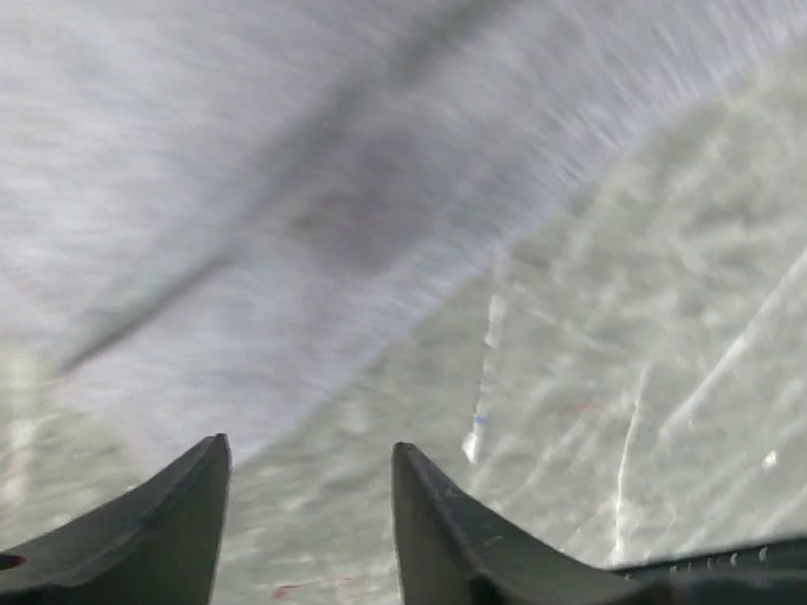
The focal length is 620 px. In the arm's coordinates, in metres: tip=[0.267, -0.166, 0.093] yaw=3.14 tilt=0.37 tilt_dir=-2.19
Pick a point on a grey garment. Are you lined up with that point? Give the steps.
Grey garment: at (37, 142)
Spot straight below the gripper: (268, 301)
Offset right in the picture ≈ -0.063 m
Offset up in the picture ≈ 0.057 m
Picture right, in the arm's axes = (cos(yaw), sin(yaw)) = (cos(3.14), sin(3.14)) = (-1.000, 0.002)
Picture up, in the arm's axes = (-sin(yaw), cos(yaw)) = (-0.002, -1.000)
Move = offset right × picture right + offset up × picture up = -0.063 × (-1.000, 0.002) + 0.057 × (-0.002, -1.000) = (0.063, -0.057) m
New position = tip + move = (0.267, -0.166) + (0.063, -0.057) = (0.330, -0.223) m
Length of the move = √(0.063² + (-0.057)²) = 0.085 m
Lined up (within 0.02 m)? 0.085 ≥ 0.02, so no
